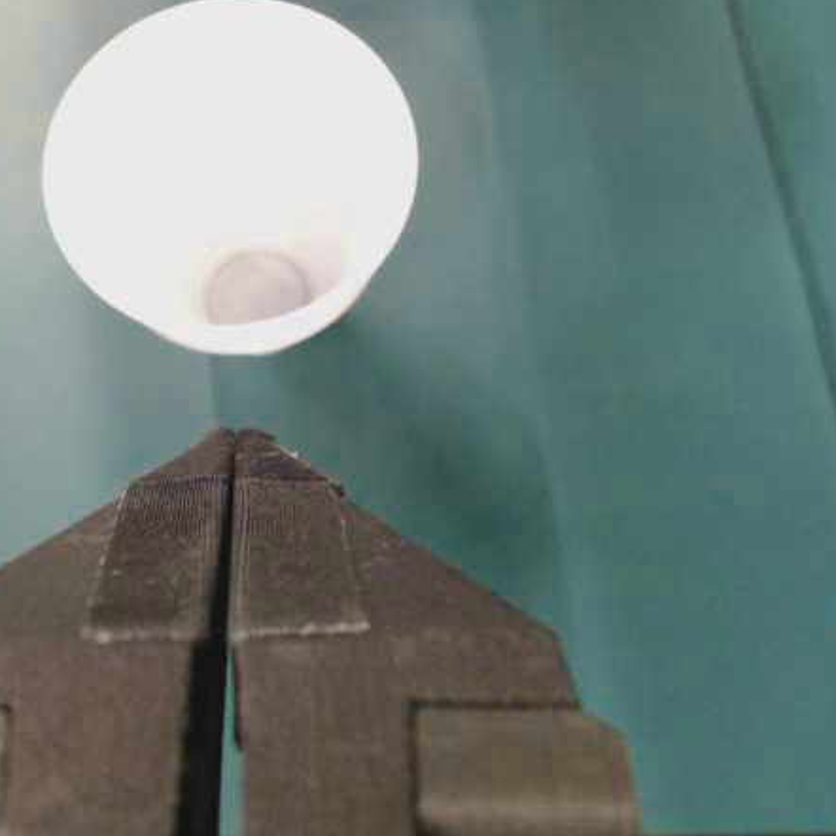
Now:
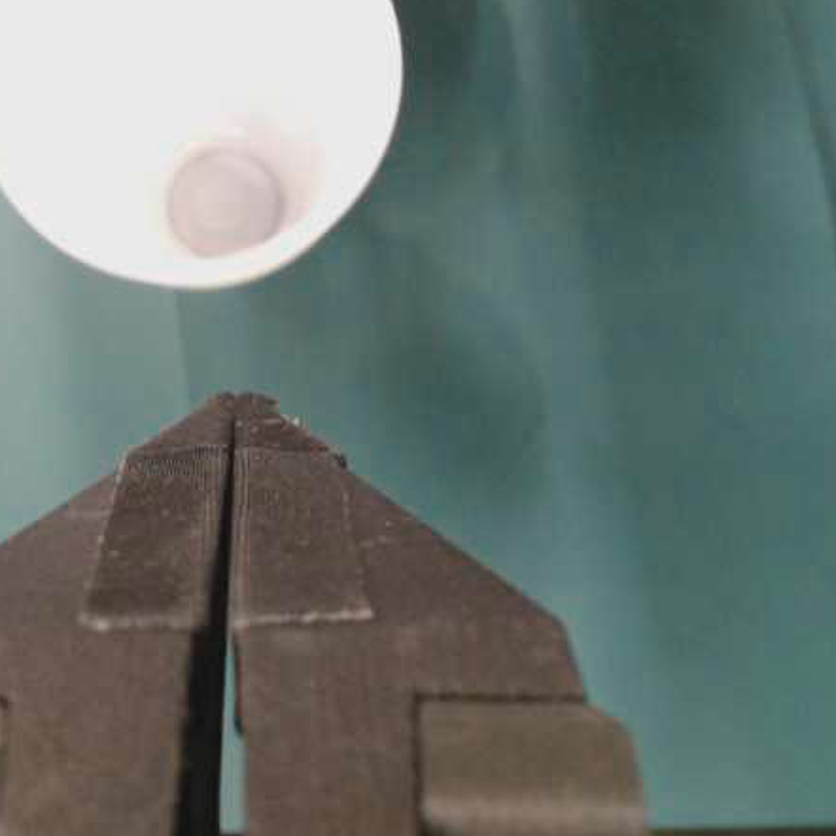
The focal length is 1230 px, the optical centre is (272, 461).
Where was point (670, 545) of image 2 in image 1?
[666, 604]
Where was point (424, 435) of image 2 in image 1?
[436, 501]
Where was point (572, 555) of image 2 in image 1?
[574, 612]
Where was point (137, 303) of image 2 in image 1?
[176, 381]
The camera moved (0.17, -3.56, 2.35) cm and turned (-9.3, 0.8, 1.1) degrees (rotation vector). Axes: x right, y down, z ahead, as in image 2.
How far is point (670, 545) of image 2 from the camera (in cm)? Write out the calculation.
In image 1: (666, 604)
Lens distortion: small
Corrected for the turn = (666, 604) rotated by (9.3, -0.8, -1.1) degrees = (646, 396)
Parallax in y = 396 - 545 = -149 px
Pixels from centre = 396 - 461 = -65 px
Depth = (focal length * move down - pixels from centre * move ahead) / parallax = (1230 * (-3.56) - (-65) * 2.35) / (-149) = (-4378.8 - (-152.75)) / (-149) = -4226.05 / (-149) = 28.4 cm
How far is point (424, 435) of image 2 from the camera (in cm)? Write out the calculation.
In image 1: (436, 501)
Lens distortion: small
Corrected for the turn = (436, 501) rotated by (9.3, -0.8, -1.1) degrees = (419, 298)
Parallax in y = 298 - 435 = -137 px
Pixels from centre = 298 - 461 = -163 px
Depth = (focal length * move down - pixels from centre * move ahead) / parallax = (1230 * (-3.56) - (-163) * 2.35) / (-137) = (-4378.8 - (-383.05)) / (-137) = -3995.75 / (-137) = 29.2 cm
